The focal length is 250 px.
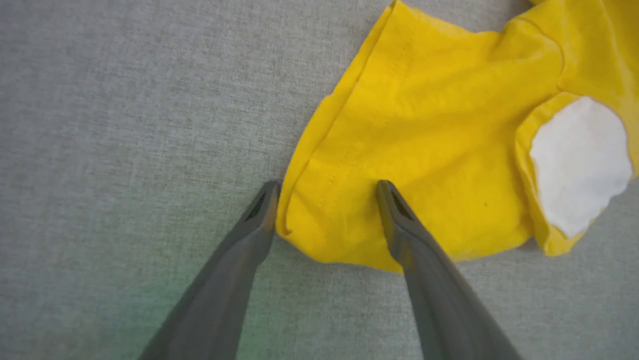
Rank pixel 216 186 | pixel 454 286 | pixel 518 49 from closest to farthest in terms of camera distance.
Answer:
1. pixel 454 286
2. pixel 216 186
3. pixel 518 49

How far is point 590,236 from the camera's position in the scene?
126 millimetres

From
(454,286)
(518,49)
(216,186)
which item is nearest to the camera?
(454,286)

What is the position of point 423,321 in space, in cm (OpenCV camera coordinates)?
(2.8, 4.0, 6.3)

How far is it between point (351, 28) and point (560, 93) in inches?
4.30

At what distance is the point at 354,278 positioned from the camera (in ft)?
0.329

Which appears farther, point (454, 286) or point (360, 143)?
point (360, 143)

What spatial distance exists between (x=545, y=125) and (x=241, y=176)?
0.134 metres

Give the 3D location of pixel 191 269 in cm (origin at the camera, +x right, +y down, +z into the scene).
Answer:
(-4.7, 3.6, 8.9)

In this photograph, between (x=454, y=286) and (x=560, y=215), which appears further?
(x=560, y=215)

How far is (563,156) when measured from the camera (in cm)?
10.5

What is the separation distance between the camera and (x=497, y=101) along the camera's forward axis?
11.2 cm

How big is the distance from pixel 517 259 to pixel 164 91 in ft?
0.577

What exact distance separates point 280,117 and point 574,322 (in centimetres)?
18.5

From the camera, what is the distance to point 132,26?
0.095m

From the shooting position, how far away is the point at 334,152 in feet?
0.335

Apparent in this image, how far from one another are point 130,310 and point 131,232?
1.09 inches

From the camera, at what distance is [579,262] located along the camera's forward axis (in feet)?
0.404

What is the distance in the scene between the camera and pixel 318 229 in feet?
0.320

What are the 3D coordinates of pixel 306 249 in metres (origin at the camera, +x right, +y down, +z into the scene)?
(-0.005, 0.031, 0.096)

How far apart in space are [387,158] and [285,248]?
0.057 m

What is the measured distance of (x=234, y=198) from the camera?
9.4cm
